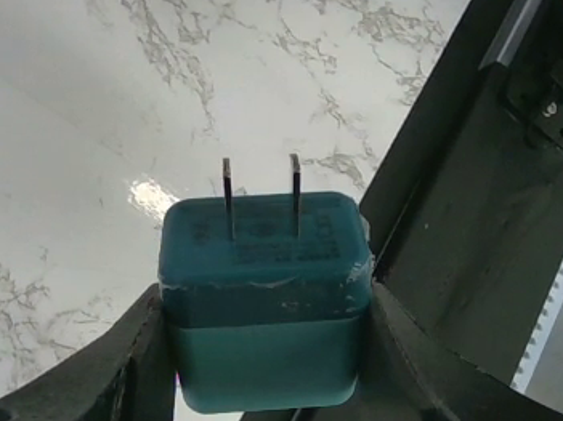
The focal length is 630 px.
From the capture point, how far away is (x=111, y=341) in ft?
0.343

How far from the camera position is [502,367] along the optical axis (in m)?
0.401

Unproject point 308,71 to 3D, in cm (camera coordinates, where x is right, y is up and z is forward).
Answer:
(1.6, 8.3, 37.7)

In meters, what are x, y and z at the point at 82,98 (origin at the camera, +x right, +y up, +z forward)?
(-0.103, 0.058, 0.325)

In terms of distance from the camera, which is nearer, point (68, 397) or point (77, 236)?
point (68, 397)

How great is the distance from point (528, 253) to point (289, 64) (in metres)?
0.203

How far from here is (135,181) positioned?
0.331 meters

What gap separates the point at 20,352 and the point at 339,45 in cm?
25.0

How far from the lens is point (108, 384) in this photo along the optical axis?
86 millimetres

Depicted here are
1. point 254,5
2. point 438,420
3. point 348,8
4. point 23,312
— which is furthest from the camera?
point 348,8

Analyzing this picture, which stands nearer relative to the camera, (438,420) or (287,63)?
(438,420)

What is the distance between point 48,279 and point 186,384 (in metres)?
0.204

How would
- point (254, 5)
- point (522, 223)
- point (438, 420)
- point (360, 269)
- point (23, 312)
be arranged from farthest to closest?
point (522, 223) > point (254, 5) > point (23, 312) > point (360, 269) > point (438, 420)

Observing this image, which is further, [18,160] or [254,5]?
[254,5]

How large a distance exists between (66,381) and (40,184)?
24.5 cm

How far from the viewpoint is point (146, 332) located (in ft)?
0.358

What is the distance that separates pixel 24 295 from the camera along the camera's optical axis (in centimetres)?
30.4

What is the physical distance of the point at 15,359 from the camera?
29.9 cm

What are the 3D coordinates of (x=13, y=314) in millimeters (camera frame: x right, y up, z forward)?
(-129, -50, 301)

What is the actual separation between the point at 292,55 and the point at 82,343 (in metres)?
0.201

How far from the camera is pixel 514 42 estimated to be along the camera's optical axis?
43.9 centimetres

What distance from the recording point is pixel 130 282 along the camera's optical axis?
12.76 inches

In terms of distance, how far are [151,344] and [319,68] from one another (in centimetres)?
29.7
